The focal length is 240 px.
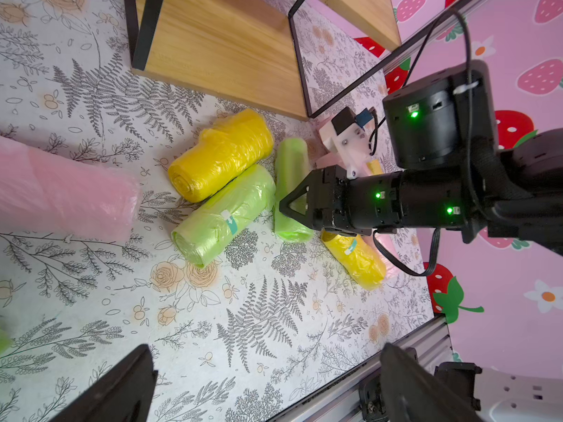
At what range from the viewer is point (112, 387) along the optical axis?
67mm

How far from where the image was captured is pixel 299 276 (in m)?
0.361

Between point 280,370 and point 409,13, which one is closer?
point 280,370

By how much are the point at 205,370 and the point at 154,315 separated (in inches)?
3.17

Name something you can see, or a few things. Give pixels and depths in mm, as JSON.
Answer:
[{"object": "pink roll", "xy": [40, 186], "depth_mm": 162}]

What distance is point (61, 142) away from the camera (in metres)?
0.218

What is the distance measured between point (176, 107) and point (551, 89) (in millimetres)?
724

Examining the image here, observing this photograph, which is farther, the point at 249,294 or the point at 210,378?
the point at 249,294

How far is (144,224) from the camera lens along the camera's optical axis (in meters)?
0.247

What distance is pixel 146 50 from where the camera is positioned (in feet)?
0.799

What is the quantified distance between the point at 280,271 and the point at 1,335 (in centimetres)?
27.1

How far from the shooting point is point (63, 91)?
0.749ft

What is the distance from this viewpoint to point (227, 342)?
27.2cm

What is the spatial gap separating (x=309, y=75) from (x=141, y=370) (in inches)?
20.77

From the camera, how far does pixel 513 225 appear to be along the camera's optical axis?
0.175 m

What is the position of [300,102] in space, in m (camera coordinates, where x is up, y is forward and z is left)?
(0.183, 0.437, -0.033)

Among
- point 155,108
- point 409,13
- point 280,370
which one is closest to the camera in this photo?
point 155,108

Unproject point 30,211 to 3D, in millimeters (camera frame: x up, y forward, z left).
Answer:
(0, 163, 182)
